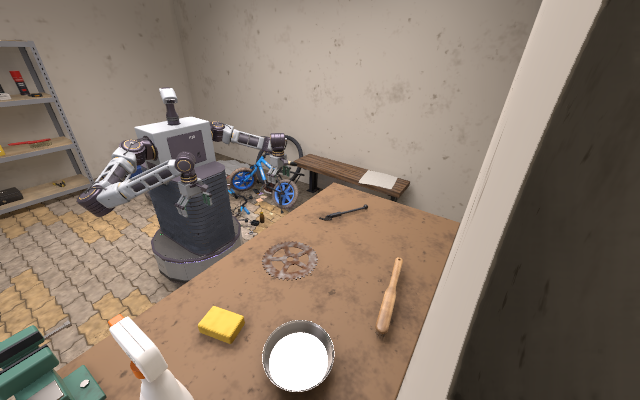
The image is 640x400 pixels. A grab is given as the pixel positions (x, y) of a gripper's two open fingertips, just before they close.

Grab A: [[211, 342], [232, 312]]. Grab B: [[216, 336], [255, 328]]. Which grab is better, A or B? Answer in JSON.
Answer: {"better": "A", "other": "finger_hits_object"}

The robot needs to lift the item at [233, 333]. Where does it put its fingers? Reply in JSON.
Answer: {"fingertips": [[222, 349], [248, 317]]}

